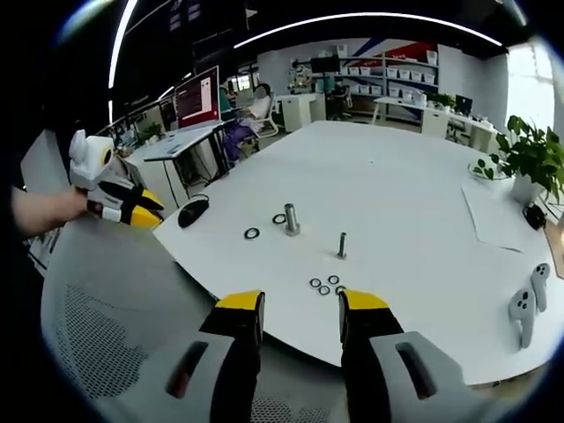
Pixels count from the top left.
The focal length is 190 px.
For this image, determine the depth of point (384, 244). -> About 32.7 cm from the camera.
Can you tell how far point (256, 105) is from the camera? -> Maybe 228.7 cm.
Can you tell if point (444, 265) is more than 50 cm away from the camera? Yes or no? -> No.
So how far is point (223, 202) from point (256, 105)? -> ~232.1 cm
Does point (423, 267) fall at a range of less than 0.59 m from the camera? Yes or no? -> Yes.
